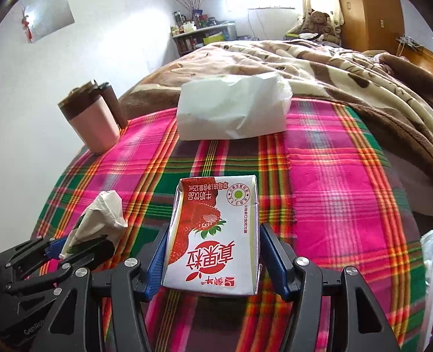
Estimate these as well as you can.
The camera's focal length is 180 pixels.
**Question:** Camera distance of the strawberry milk carton at <215, 240>?
(A) 9 cm
(B) 6 cm
**Answer:** A

**Question:** Okay, the crumpled paper bag at <102, 216> versus the white tissue pack at <233, 107>: which one's closer to the camera?
(A) the white tissue pack
(B) the crumpled paper bag
**Answer:** B

**Question:** How far away from the viewer does point <276, 247> sit?
(A) 4 cm
(B) 9 cm
**Answer:** B

**Question:** Point <116, 128> and the pink mug at <91, 118>: which one is nearer to the camera?
(A) point <116, 128>
(B) the pink mug at <91, 118>
**Answer:** B

**Question:** camera distance: point <130, 252> less than point <172, 271>?
(A) Yes
(B) No
**Answer:** B

